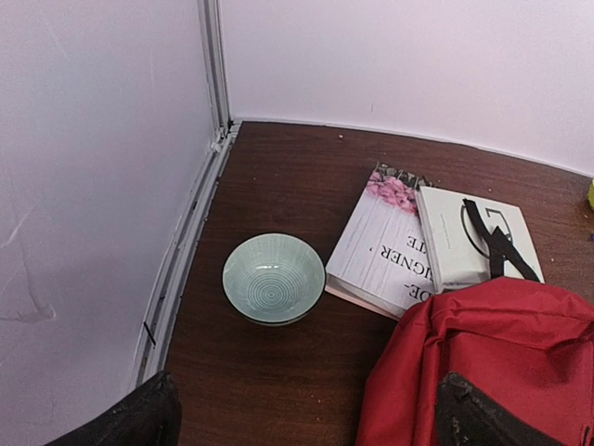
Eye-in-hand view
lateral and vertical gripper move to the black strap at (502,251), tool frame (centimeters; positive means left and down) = [-26.3, 8.7]
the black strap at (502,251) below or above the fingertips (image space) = above
